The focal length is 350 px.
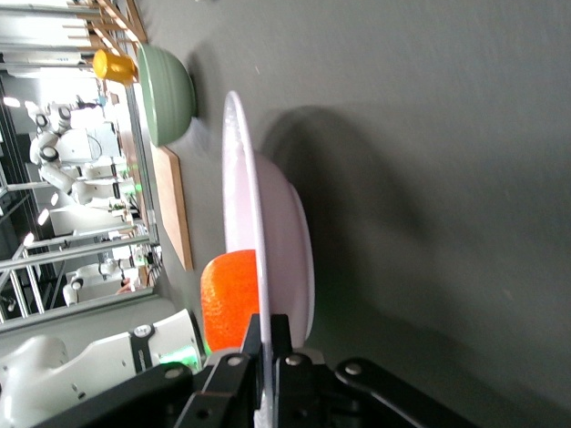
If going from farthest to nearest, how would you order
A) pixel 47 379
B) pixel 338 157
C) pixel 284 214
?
pixel 47 379, pixel 338 157, pixel 284 214

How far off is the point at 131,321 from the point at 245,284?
49.35 inches

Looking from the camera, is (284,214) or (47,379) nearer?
(284,214)

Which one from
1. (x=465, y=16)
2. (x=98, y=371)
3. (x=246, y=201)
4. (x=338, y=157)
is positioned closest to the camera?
(x=465, y=16)

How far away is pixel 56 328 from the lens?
1.263 m

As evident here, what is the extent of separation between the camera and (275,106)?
0.825 feet

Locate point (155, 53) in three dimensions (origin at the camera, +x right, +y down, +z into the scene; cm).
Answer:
(-15.4, -19.0, 41.4)

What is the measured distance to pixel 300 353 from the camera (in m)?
0.123

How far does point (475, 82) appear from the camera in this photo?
0.116m

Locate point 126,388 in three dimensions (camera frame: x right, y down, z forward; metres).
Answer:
(-0.047, 0.052, 0.104)

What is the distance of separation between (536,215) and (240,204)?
21.1 cm

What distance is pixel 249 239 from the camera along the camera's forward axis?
284mm

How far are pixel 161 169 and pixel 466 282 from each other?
29.59 inches

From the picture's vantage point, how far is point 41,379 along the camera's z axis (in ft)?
2.243

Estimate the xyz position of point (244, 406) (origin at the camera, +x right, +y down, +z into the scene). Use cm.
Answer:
(-1.2, 5.8, 10.5)

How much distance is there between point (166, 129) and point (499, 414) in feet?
1.377

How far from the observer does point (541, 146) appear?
10.1 cm

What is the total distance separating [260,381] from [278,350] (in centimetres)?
1.4

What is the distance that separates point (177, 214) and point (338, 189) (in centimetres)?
55.7

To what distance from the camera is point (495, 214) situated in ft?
0.384

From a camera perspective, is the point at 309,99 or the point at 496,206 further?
the point at 309,99

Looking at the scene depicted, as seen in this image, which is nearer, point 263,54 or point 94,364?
point 263,54

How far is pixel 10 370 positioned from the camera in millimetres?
702
